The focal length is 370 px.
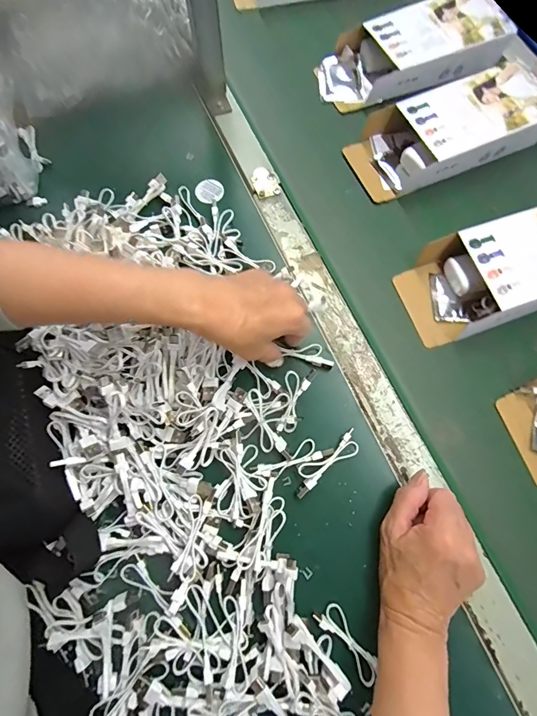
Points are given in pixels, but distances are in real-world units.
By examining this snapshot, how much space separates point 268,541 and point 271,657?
83mm

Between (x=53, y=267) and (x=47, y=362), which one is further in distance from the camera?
(x=47, y=362)

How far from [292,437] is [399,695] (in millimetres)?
198

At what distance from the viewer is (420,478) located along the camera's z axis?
334 mm

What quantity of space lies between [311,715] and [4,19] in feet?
2.393

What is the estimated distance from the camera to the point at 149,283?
265 mm

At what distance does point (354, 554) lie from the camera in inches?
13.50

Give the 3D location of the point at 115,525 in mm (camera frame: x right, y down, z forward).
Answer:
(-138, 151, 348)

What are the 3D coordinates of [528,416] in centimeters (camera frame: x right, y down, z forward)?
(27.0, 6.0, 37.4)

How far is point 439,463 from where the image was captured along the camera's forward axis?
36.8 cm

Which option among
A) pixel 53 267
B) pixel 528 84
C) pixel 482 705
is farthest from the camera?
pixel 528 84

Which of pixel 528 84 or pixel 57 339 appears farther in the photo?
pixel 528 84

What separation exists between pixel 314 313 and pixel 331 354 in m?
0.052

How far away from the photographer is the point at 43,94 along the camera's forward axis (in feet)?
1.449

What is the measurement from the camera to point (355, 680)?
0.316m

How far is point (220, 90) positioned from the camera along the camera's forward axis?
18.38 inches

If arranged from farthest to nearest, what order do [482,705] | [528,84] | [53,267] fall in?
[528,84]
[482,705]
[53,267]

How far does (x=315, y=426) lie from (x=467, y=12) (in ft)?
1.909

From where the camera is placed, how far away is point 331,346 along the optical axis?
399 mm

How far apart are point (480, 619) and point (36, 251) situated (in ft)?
1.536

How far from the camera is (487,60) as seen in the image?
1.501 feet

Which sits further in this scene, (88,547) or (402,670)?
(88,547)

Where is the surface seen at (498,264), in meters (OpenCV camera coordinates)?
(0.241, -0.098, 0.369)
